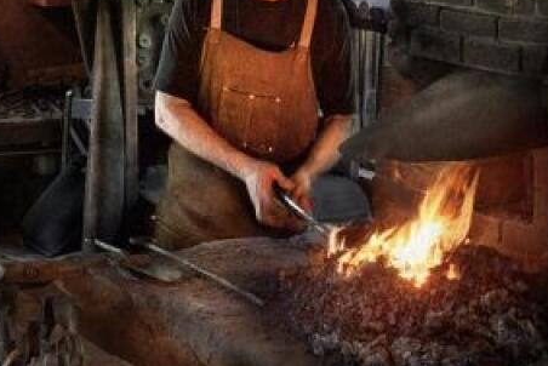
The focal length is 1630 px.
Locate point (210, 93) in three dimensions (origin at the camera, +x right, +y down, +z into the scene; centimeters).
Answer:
(-22, -30, 549)

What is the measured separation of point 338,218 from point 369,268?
270 centimetres

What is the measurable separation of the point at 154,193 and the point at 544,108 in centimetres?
353

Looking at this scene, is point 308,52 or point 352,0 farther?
point 352,0

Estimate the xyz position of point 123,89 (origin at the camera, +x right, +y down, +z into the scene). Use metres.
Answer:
(-0.73, -0.45, 7.84)

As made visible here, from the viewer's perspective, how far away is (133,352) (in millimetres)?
5002

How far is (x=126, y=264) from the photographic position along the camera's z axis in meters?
5.24

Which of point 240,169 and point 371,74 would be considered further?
point 371,74

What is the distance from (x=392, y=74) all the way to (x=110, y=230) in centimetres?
267

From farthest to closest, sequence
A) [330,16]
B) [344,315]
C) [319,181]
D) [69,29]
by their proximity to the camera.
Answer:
[69,29], [319,181], [330,16], [344,315]

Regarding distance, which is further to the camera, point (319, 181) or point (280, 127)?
point (319, 181)

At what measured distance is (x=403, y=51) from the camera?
547cm

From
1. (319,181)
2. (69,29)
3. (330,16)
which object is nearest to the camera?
(330,16)

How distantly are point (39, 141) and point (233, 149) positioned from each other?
3892 mm

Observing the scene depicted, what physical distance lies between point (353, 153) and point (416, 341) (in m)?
0.86

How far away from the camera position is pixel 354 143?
5092mm

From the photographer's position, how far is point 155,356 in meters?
4.97

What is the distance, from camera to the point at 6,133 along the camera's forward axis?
893 centimetres

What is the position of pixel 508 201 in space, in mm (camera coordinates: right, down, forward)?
(754, 60, 5240)

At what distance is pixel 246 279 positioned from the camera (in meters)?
5.11

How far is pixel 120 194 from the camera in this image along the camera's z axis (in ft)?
26.0

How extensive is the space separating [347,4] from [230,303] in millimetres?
3350

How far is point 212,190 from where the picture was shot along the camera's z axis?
5.69m
